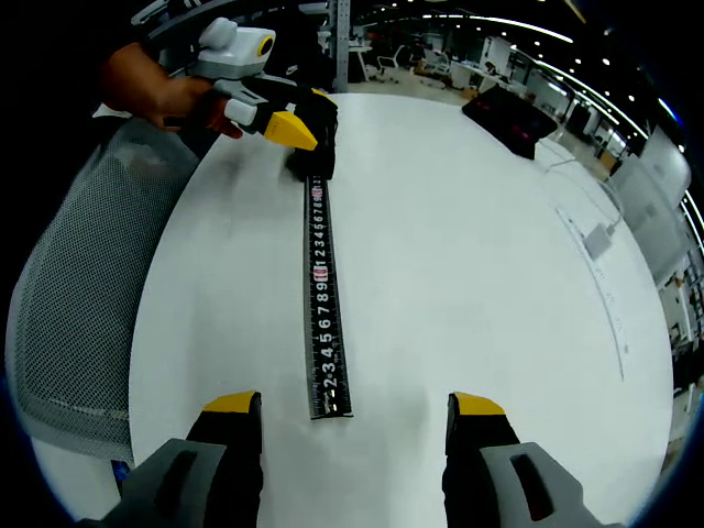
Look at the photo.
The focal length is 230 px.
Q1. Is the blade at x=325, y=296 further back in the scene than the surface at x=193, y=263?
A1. no

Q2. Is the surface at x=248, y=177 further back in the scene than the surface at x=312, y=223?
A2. yes

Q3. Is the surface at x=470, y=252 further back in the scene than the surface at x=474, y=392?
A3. yes

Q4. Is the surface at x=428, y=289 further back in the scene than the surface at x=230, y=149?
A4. no

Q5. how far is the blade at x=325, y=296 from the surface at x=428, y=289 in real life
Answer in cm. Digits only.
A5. 8.6

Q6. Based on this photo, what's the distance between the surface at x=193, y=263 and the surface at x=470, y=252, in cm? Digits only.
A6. 27.9

